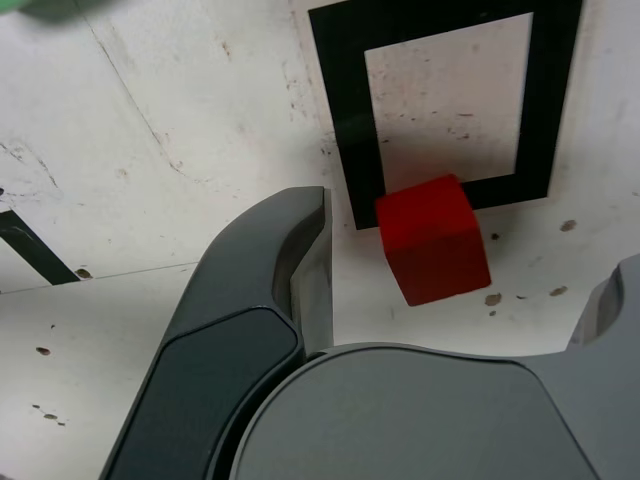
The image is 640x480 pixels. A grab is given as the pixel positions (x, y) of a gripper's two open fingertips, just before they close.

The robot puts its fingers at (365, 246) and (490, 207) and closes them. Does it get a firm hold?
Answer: Yes

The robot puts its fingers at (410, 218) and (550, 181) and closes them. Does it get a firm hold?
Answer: No

